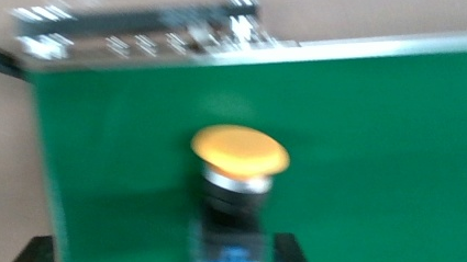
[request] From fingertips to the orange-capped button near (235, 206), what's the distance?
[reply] Something like 5.5 cm.
